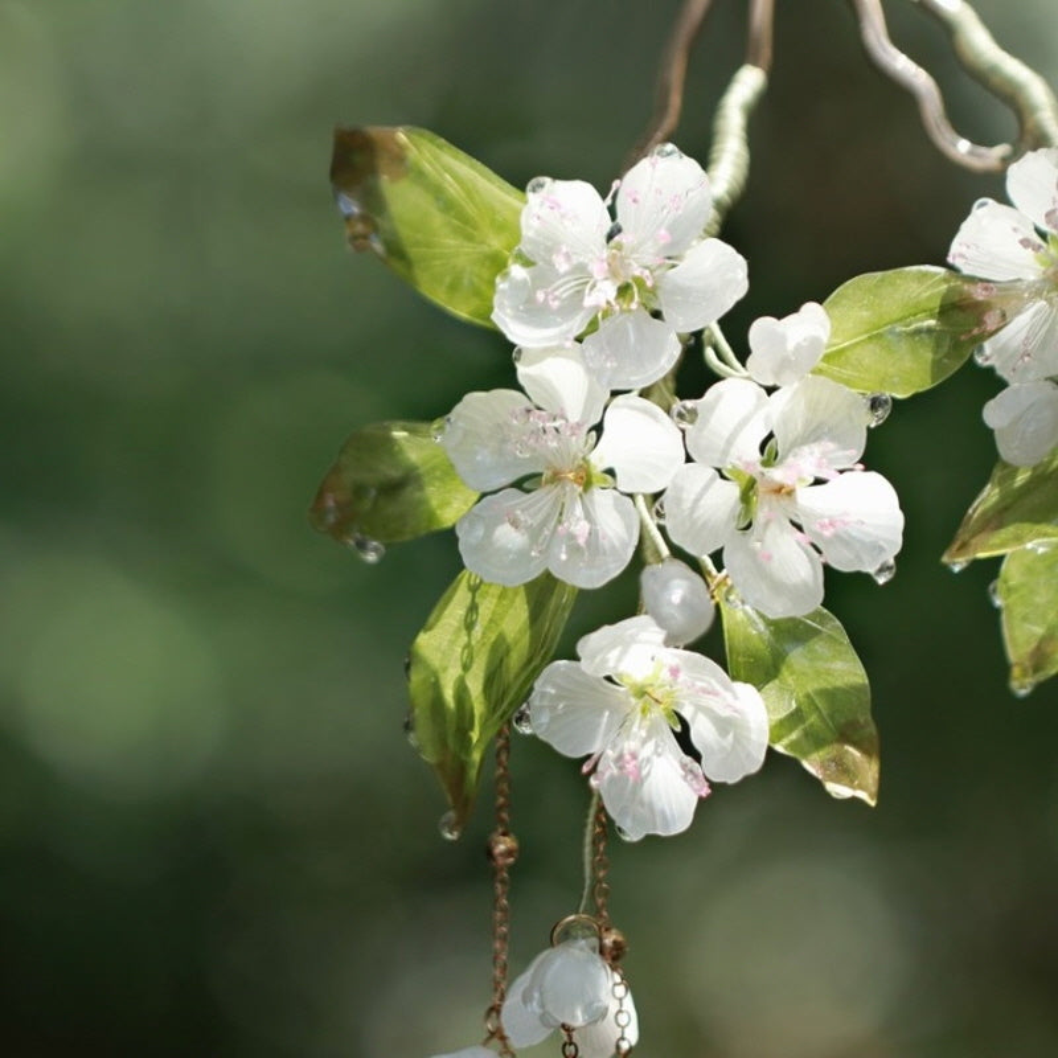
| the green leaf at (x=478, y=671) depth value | 23.7 cm |
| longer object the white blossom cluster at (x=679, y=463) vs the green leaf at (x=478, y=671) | The white blossom cluster |
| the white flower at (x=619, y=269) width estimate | 2.2 cm |
